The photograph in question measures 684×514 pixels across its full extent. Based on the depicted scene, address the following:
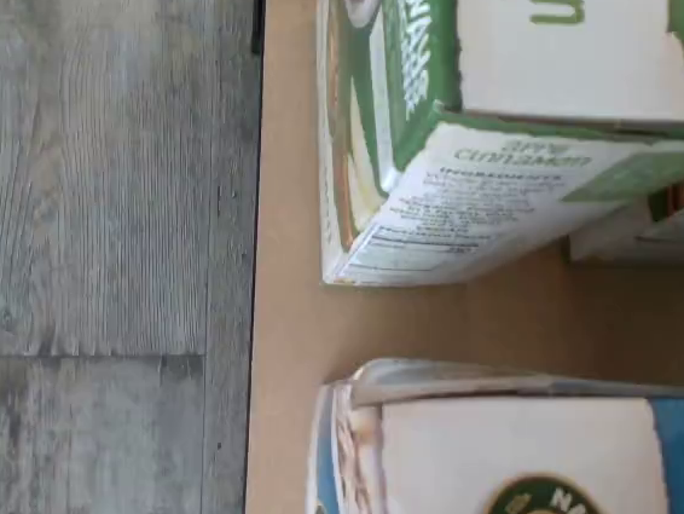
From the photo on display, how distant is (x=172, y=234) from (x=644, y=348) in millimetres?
244

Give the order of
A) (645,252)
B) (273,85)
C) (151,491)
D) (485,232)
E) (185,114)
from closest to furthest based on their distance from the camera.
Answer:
(485,232) → (645,252) → (273,85) → (151,491) → (185,114)

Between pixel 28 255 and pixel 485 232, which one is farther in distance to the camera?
pixel 28 255

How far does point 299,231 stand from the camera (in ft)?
1.05

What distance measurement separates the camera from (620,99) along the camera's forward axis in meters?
0.12

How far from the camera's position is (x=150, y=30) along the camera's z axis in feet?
1.37

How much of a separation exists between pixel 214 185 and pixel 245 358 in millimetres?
96

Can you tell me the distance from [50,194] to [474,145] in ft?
1.04

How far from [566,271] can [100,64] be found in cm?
27.2

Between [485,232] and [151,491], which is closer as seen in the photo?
[485,232]

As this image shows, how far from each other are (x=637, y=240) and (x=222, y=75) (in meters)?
0.24

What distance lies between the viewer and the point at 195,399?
14.90 inches

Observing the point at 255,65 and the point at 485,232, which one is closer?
the point at 485,232

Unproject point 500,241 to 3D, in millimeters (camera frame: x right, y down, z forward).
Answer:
(46, -5, 212)

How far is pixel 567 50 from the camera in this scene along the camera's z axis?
12.3 centimetres

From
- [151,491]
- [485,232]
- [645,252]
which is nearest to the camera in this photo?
[485,232]

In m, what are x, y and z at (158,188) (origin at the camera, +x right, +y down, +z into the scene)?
(-0.099, -0.037, 0.399)

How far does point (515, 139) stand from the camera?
0.415ft

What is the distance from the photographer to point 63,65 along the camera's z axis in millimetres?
408

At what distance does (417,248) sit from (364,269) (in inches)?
1.83

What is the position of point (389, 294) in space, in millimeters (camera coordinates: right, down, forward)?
(21, 16, 318)

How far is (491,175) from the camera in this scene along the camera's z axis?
0.15 meters

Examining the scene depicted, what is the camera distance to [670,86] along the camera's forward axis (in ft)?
0.41
